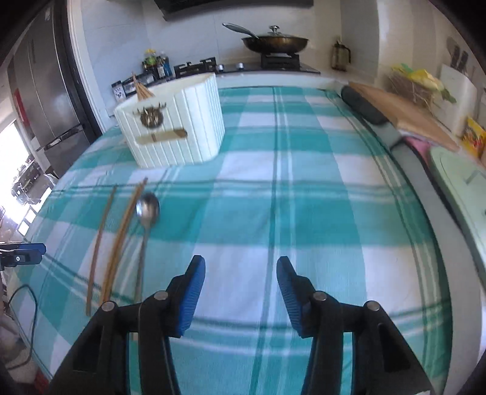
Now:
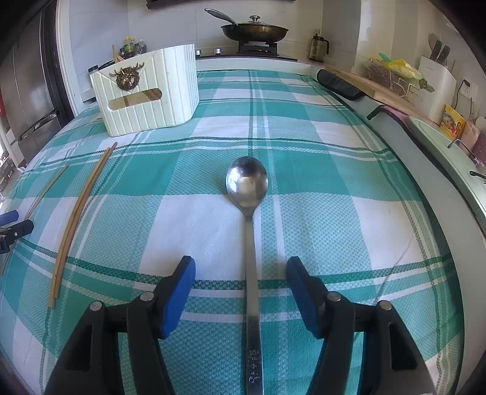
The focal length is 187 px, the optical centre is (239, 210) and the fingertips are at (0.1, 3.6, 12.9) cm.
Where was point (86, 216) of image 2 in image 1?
[126, 257]
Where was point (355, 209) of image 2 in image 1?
[363, 259]
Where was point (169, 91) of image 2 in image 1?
[194, 132]
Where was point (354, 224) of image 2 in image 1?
[360, 275]
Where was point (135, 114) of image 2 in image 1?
[163, 151]
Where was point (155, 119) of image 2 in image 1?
[183, 156]
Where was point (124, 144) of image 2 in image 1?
[154, 180]
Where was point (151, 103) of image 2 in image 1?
[177, 142]
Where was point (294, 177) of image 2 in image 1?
[311, 228]
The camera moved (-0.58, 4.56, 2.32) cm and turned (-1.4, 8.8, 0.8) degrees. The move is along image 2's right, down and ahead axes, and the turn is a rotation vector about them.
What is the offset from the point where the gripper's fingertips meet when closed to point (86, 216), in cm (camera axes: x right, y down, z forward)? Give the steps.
Same point in image 1: (126, 257)
Lens distortion: too large to triangulate
Depth ≈ 14.2 cm
Right of the camera ≈ -15.6 cm
Down from the camera ≈ 0.7 cm
Offset = (right, down, depth) − fingertips = (-15.6, 0.7, 14.2) − (0.1, 3.6, 12.9) = (-15.7, -2.9, 1.3) cm
If I closed now, would that point be between the fingertips? no
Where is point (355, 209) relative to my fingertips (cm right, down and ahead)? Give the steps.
Same point in image 1: (363, 259)
Lens distortion: too large to triangulate
Depth ≈ 14.9 cm
Right of the camera ≈ 10.7 cm
Down from the camera ≈ 0.0 cm
Offset = (right, down, depth) − fingertips = (10.7, 0.0, 14.9) − (0.1, 3.6, 12.9) = (10.6, -3.6, 2.0) cm
If I closed now, would that point be between the fingertips? no
